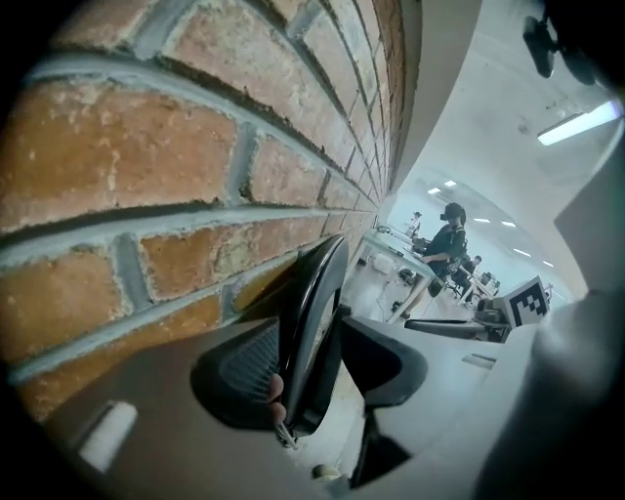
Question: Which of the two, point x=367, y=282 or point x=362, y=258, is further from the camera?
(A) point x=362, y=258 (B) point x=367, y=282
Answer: A

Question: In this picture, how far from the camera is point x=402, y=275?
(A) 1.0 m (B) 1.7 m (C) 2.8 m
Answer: C

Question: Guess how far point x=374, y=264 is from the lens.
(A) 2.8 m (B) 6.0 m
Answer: A

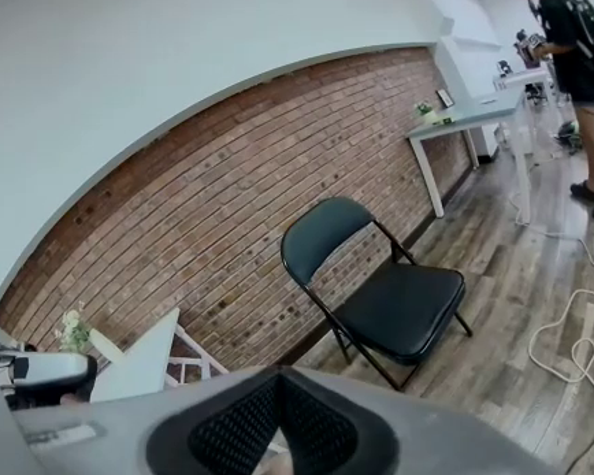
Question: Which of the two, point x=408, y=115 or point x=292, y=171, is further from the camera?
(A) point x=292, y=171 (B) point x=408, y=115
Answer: B

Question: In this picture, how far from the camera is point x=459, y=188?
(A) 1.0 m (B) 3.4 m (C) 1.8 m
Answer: C

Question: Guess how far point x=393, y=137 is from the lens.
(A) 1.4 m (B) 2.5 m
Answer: A

